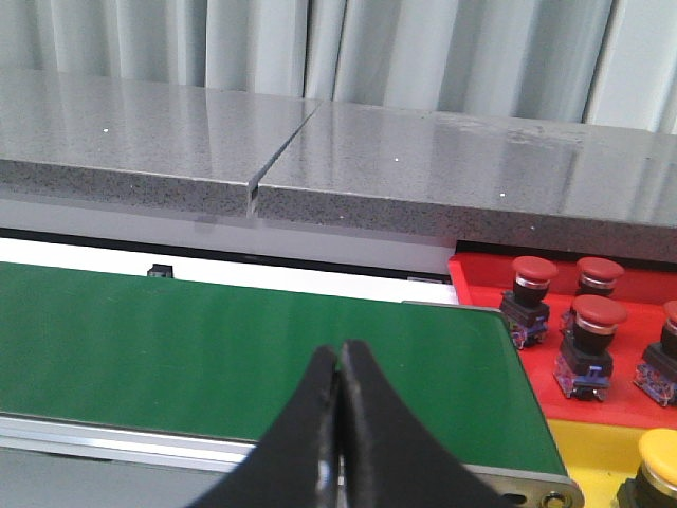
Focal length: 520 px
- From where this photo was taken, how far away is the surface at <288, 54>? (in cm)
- ~110.2 centimeters.
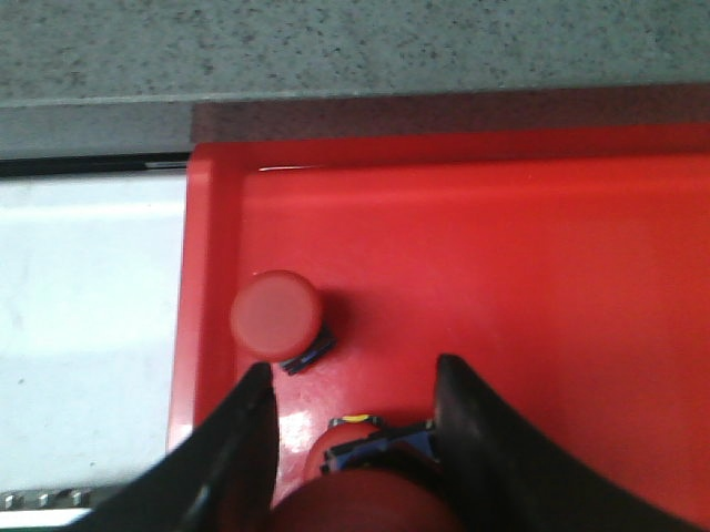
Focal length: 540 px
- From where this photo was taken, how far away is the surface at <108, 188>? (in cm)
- ~32.5 centimeters.
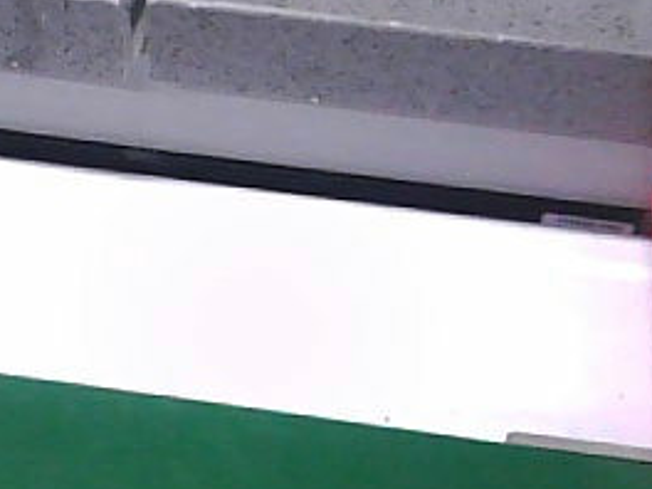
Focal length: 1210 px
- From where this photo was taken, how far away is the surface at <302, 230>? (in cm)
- ~51.9 centimeters.
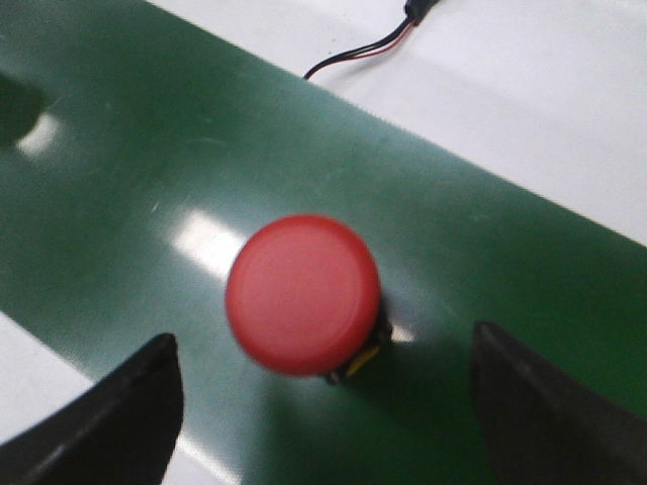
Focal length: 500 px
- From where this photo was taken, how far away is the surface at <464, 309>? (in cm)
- ~18.4 centimeters.
